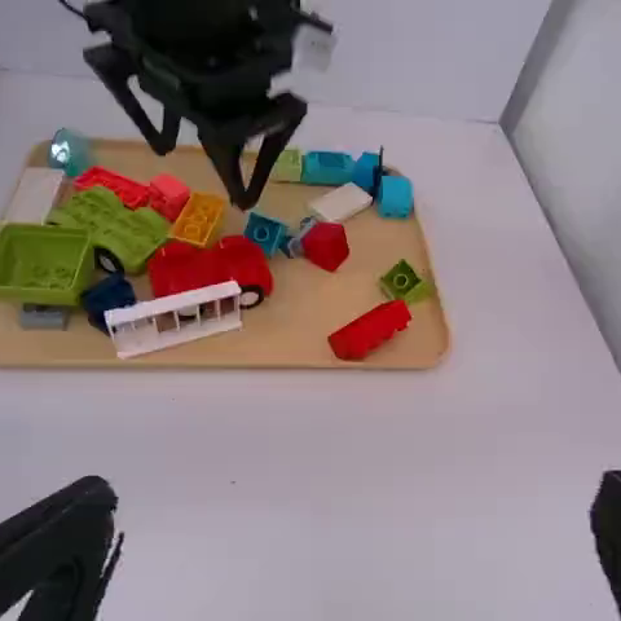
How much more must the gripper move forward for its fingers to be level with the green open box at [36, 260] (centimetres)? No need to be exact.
30
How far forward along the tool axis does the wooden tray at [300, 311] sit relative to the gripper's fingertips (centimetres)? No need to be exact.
33
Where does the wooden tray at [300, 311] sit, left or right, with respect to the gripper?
left
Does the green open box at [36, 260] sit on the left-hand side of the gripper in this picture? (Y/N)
Y
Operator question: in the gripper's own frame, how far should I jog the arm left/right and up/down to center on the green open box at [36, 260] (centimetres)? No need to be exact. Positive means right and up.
[-25, -6]
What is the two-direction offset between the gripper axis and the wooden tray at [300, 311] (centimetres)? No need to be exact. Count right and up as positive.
[-5, -11]
